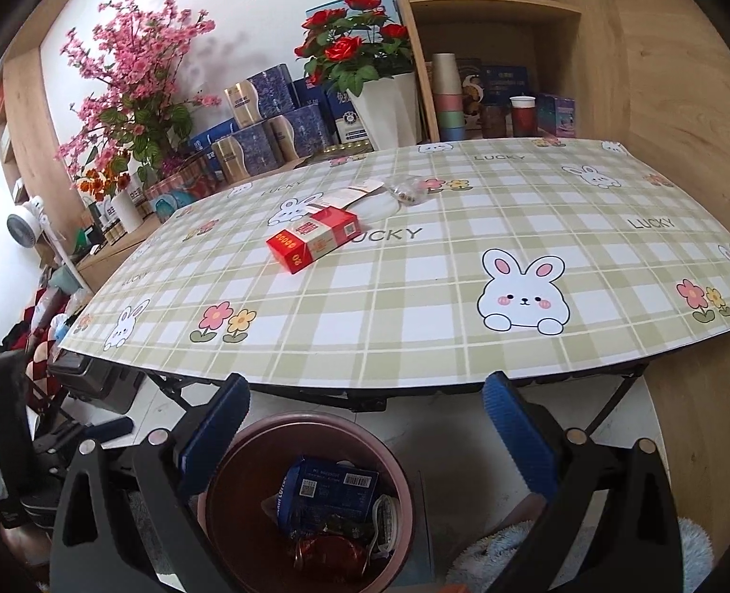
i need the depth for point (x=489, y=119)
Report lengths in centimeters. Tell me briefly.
57.8 cm from the camera.

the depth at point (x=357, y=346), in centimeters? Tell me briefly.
Maybe 20.0 cm.

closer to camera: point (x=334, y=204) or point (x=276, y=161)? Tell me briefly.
Point (x=334, y=204), it seems.

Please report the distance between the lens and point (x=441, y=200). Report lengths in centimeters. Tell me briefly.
It's about 33.6 cm away.

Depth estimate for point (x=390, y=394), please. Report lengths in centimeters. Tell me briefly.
About 17.3 cm.

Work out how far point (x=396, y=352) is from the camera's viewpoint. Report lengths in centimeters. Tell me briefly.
Close to 18.8 cm.

